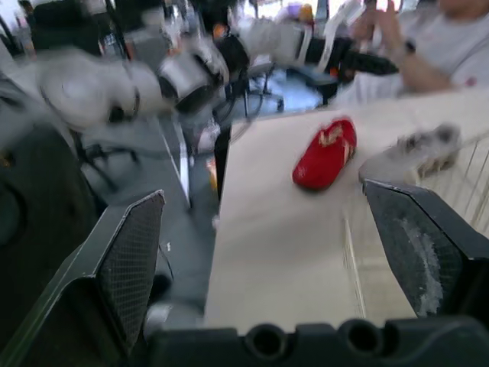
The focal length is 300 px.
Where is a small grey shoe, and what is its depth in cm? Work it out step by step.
Position in the image: (420, 154)
Opposite edges: (403, 138), (418, 180)
Size in pixels = √((418 − 403)² + (180 − 138)²) = 45 px
True size ≈ 7.0 cm
Distance = focal length × true size / size in pixels = 300 × 7.0 / 45 = 46.7 cm
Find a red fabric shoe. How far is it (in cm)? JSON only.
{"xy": [331, 148], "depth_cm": 49.4}
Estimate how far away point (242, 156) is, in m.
0.599
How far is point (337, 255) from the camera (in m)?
0.383
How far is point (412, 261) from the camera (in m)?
0.075
